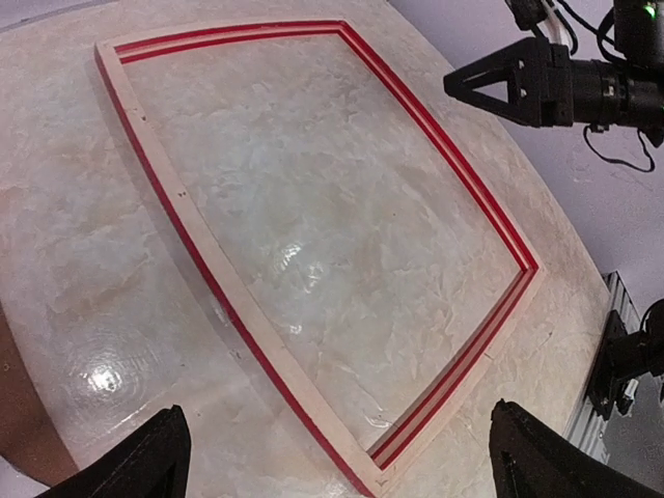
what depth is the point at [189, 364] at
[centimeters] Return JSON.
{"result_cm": 21.0}
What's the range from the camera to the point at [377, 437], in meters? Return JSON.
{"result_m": 0.243}
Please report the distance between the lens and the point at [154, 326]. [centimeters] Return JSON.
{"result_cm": 21.0}
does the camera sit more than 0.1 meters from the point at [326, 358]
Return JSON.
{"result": true}
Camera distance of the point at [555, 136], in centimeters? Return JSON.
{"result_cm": 53.8}
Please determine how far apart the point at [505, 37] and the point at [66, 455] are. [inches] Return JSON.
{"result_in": 30.4}
